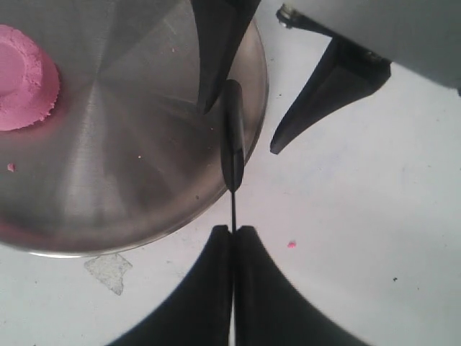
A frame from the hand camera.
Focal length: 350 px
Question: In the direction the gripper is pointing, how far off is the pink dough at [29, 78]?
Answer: Approx. 13.4 cm.

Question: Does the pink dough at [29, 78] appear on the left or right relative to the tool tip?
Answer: Left.

